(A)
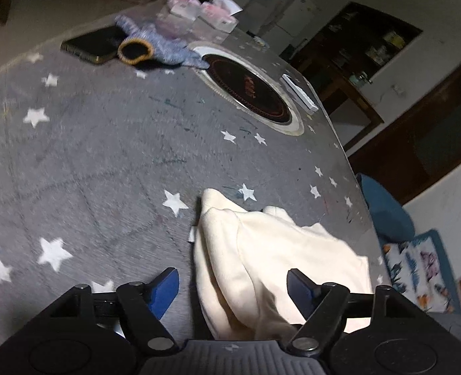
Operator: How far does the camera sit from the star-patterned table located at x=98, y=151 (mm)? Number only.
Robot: 194
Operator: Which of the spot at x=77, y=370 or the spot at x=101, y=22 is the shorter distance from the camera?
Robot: spot at x=77, y=370
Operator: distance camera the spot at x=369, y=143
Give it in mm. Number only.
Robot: 2304
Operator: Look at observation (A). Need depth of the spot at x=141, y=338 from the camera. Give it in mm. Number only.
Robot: 57
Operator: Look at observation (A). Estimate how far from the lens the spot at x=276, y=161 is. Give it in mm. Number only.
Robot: 365
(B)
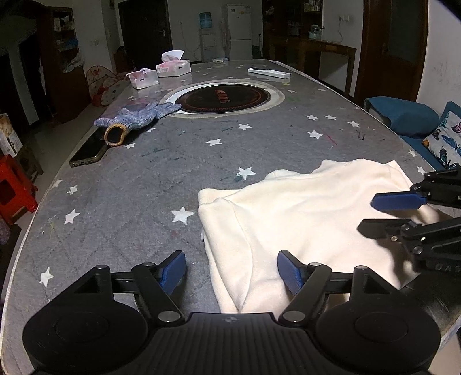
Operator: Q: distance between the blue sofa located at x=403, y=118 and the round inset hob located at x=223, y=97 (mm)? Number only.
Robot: 1096
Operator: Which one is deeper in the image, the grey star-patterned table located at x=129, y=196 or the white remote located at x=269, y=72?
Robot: white remote
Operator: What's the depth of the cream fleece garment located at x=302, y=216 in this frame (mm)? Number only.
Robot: 183
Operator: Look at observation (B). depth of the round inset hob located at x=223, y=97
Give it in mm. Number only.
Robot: 482
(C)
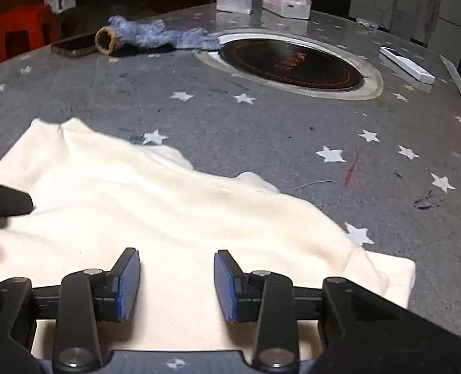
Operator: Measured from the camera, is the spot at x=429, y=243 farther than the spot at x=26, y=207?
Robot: Yep
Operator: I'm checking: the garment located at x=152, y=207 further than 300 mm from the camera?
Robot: Nope
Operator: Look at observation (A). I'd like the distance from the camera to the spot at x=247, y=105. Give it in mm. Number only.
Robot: 441
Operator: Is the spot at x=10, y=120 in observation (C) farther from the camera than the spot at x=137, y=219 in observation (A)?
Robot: Yep
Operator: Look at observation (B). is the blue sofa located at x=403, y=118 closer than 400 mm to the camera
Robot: Nope
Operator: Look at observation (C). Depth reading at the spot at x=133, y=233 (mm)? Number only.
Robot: 178
